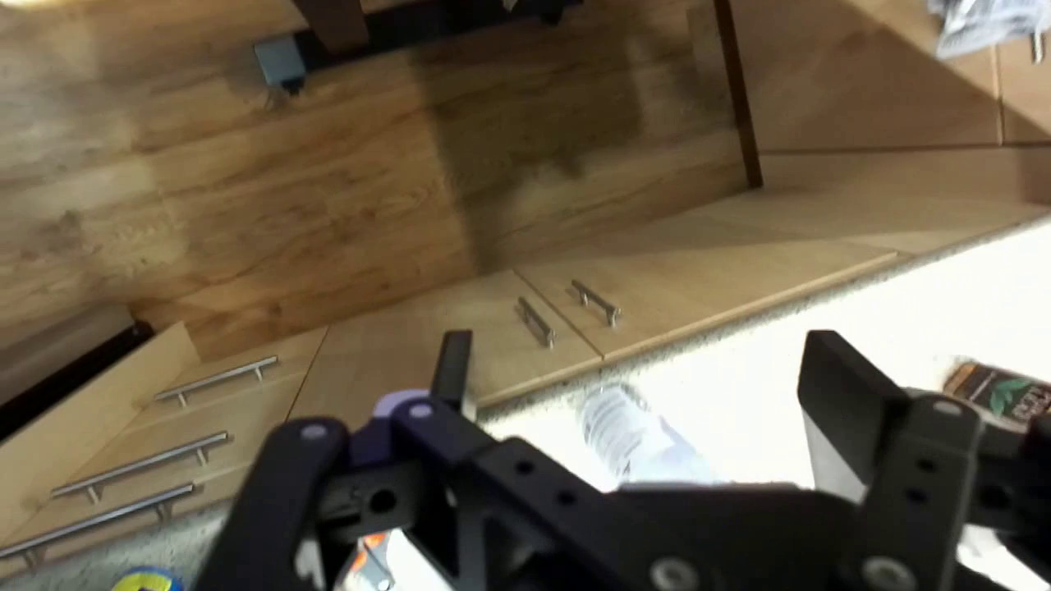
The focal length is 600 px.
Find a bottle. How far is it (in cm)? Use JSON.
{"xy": [647, 454], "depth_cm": 46.4}
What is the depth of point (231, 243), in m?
1.310
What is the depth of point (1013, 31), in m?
0.711
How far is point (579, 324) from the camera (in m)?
0.824
